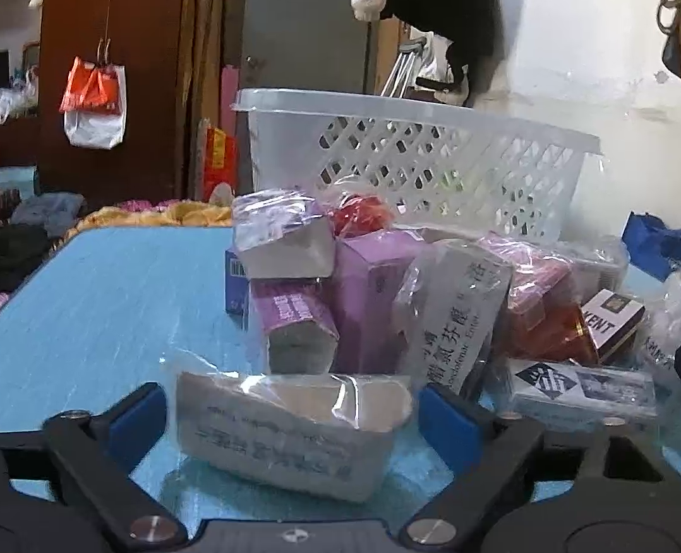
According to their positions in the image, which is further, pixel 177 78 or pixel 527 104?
pixel 177 78

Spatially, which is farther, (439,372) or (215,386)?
(439,372)

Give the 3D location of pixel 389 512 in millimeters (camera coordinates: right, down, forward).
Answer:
(18, 78, 143)

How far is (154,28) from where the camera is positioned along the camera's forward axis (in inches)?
79.87

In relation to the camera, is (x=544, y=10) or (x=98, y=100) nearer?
(x=544, y=10)

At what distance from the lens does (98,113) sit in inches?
81.18

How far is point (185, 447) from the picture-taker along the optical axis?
144 mm

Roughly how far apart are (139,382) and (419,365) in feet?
0.413

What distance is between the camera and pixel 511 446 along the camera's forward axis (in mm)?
89

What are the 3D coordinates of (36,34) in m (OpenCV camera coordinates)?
(-1.848, -1.541, 2.196)

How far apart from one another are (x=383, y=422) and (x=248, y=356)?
11.5 cm

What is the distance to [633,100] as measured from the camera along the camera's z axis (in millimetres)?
812

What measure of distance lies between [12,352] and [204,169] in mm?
2476

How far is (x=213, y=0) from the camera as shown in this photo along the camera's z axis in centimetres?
234.5

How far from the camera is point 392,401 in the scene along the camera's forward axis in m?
0.134

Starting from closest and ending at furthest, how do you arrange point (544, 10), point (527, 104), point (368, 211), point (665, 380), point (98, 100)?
point (665, 380) < point (368, 211) < point (544, 10) < point (527, 104) < point (98, 100)

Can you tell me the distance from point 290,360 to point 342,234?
86mm

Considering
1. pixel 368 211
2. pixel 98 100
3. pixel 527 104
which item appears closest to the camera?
pixel 368 211

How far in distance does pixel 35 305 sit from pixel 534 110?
4.185 feet

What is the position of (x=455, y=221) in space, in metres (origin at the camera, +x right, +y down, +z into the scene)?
(0.080, -0.038, 0.321)

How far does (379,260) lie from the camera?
183mm

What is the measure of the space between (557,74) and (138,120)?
199.0 cm

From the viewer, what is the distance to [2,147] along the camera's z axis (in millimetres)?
2023
